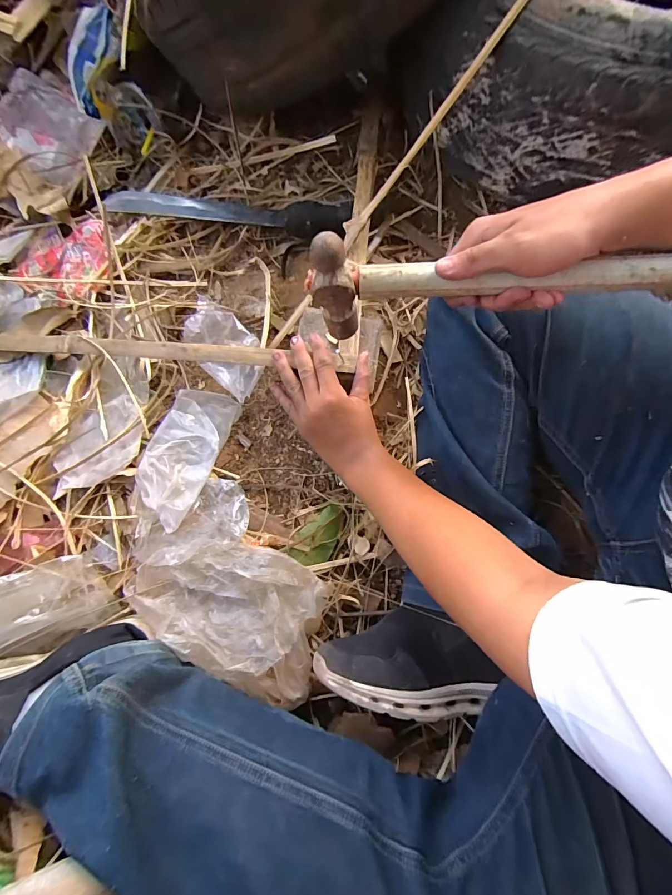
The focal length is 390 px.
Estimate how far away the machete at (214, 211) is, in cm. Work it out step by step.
Endpoints: (104, 206), (348, 220)
Physical span ~ 34.5 cm
Apparent span = sqrt((348 - 104)**2 + (220 - 206)**2) = 244 px
Distance from the camera = focal length * physical span / apparent span = 390 * 34.5 / 244 = 55.1 cm
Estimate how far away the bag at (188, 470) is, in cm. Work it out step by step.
Endpoints: (228, 396), (159, 522)
Physical span ~ 17.2 cm
Apparent span = sqrt((228 - 159)**2 + (522 - 396)**2) = 144 px
Distance from the camera = focal length * physical span / apparent span = 390 * 17.2 / 144 = 46.6 cm
